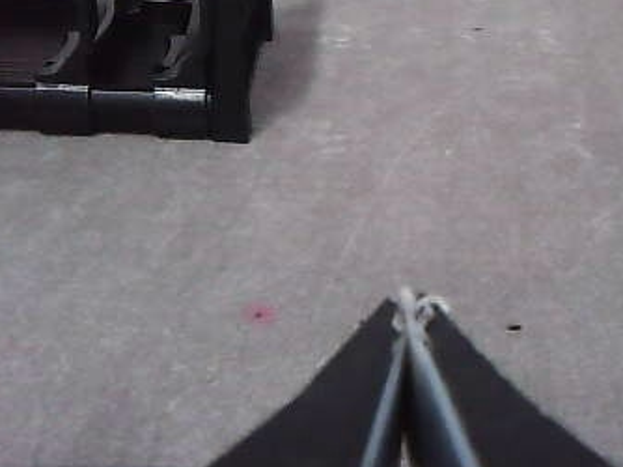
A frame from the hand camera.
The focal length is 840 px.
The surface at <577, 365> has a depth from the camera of 0.279 m.
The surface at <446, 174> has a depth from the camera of 0.366 m.
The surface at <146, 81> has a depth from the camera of 0.414 m.
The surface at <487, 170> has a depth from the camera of 0.368 m.
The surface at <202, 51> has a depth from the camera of 0.370 m.
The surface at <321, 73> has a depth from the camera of 0.439 m.
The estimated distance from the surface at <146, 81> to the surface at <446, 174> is 0.154 m.
